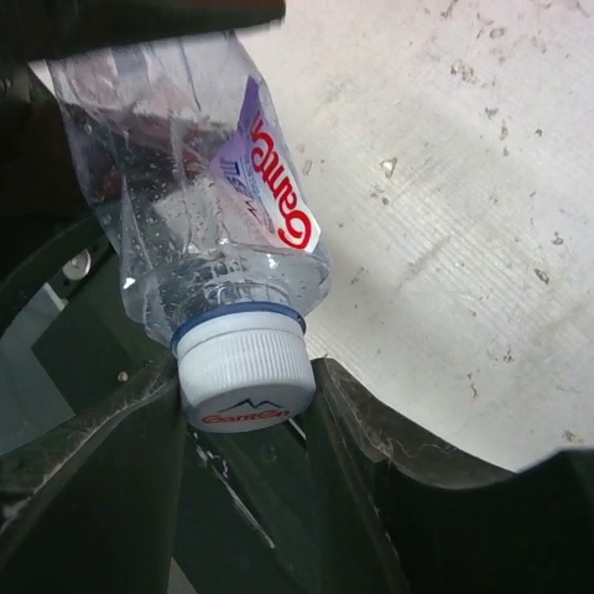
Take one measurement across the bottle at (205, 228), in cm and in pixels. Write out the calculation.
True size ≈ 4.9 cm
Edge pixels: (120, 259), (300, 194)
Size in pixels = √((300 − 120)² + (259 − 194)²) = 191 px
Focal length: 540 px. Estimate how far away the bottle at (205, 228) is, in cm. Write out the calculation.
Distance from the camera = focal length × true size ÷ size in pixels = 540 × 4.9 ÷ 191 = 13.9 cm
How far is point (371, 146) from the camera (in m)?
0.379
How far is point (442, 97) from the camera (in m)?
0.364
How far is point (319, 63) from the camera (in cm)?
40.3
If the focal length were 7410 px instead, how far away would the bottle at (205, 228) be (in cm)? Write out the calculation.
Distance from the camera = focal length × true size ÷ size in pixels = 7410 × 4.9 ÷ 191 = 190.1 cm
